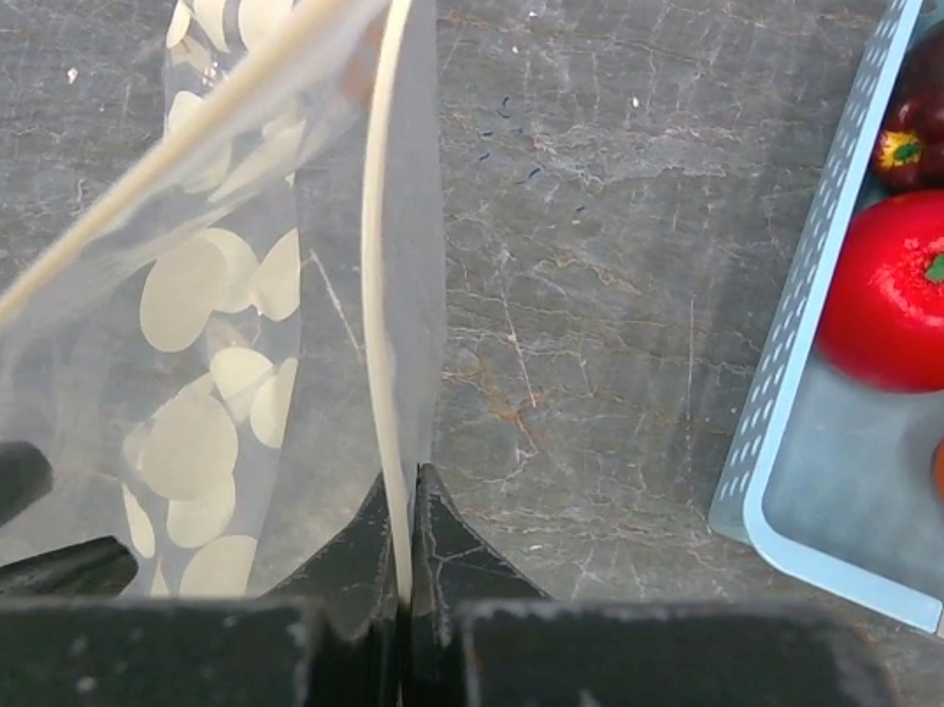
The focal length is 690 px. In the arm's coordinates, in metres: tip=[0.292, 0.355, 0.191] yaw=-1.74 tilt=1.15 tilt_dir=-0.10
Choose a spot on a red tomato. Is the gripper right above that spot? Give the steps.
Red tomato: pixel (899, 327)
Going straight down, the gripper lands at: (468, 526)
Error right in the picture ≈ 0.165 m
Error up in the picture ≈ 0.066 m
Picture right, in the arm's axes = (cos(yaw), sin(yaw)) = (cos(-1.74), sin(-1.74)) = (-0.168, -0.986)
Picture up, in the arm's axes = (-sin(yaw), cos(yaw)) = (0.986, -0.168)
Move = error right × picture right + error up × picture up = 0.165 × (-0.168, -0.986) + 0.066 × (0.986, -0.168) = (0.037, -0.174) m
Target = tip + move = (0.292, 0.355) + (0.037, -0.174) = (0.329, 0.181) m
Distance to move = √(0.037² + (-0.174)²) = 0.178 m
Lined up (within 0.02 m)? 0.178 ≥ 0.02, so no
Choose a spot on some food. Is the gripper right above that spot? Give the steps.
Food: pixel (927, 148)
Going straight down, the gripper lands at: (468, 526)
Error right in the picture ≈ 0.190 m
Error up in the picture ≈ 0.141 m
Picture right, in the arm's axes = (cos(yaw), sin(yaw)) = (cos(-1.74), sin(-1.74)) = (-0.168, -0.986)
Picture up, in the arm's axes = (-sin(yaw), cos(yaw)) = (0.986, -0.168)
Move = error right × picture right + error up × picture up = 0.190 × (-0.168, -0.986) + 0.141 × (0.986, -0.168) = (0.107, -0.211) m
Target = tip + move = (0.292, 0.355) + (0.107, -0.211) = (0.399, 0.144) m
Distance to move = √(0.107² + (-0.211)²) = 0.237 m
Lined up (within 0.02 m)? 0.237 ≥ 0.02, so no
